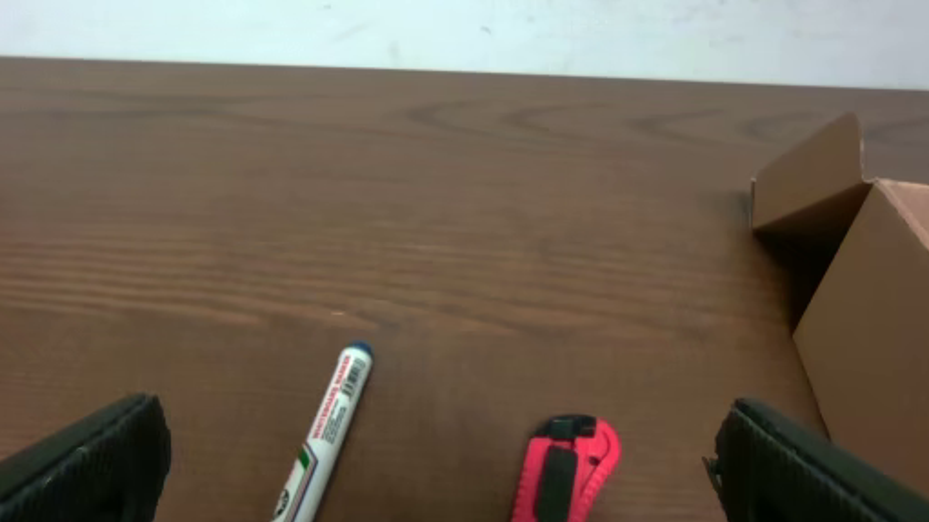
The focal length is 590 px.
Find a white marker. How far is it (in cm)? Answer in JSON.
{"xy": [297, 504], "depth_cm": 22.1}
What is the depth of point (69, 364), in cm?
29.0
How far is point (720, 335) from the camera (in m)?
0.316
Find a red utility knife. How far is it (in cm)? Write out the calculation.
Position in the image: (571, 455)
Endpoints: (521, 474), (596, 493)
Span in pixels = sqrt((596 - 521)^2 + (493 - 474)^2) = 77 px
Actual span ≈ 3.1 cm
Distance from the camera = focal length * actual span / span in pixels = 590 * 3.1 / 77 = 23.8 cm
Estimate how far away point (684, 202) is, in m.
0.417
